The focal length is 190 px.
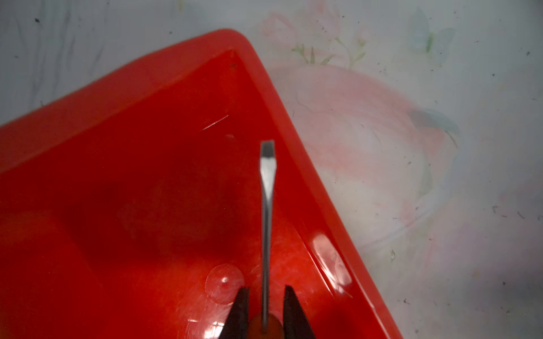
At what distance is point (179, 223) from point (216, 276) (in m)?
0.040

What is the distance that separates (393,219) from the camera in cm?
15.2

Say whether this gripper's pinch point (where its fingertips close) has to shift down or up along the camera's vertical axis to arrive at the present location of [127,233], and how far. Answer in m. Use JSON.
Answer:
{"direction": "up", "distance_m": 0.022}

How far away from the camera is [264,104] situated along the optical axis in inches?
3.10

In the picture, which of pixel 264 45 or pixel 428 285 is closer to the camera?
pixel 264 45

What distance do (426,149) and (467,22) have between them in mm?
113

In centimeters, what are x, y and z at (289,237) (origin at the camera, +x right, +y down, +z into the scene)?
(1.7, 3.6, 13.2)

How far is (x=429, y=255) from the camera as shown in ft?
0.518

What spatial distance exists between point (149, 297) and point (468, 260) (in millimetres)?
253

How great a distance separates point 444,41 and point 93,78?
270 millimetres

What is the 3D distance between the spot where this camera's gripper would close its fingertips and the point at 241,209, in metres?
0.050

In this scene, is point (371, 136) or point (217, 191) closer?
point (217, 191)

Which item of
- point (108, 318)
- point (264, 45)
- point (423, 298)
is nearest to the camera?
point (108, 318)

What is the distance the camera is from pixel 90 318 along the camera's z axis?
9.9 centimetres

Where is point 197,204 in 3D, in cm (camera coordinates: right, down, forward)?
(-4.4, 1.4, 12.3)

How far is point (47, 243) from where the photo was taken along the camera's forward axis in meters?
0.097

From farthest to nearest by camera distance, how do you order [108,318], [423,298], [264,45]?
[423,298], [264,45], [108,318]

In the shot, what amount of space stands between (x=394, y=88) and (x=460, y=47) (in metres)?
0.076

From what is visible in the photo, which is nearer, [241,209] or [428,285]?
[241,209]

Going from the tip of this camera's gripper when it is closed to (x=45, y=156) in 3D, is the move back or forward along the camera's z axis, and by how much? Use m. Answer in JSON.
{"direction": "back", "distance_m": 0.025}

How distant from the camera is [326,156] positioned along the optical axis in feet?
0.471

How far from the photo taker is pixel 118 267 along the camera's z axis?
0.373ft

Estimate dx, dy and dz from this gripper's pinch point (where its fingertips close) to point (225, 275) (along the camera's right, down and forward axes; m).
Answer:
(-0.025, 0.006, 0.031)

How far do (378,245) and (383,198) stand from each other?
0.035 m

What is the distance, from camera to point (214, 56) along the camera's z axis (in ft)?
0.252

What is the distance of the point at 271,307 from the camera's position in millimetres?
130

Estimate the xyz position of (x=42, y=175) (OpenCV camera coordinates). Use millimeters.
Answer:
(-88, -3, 75)
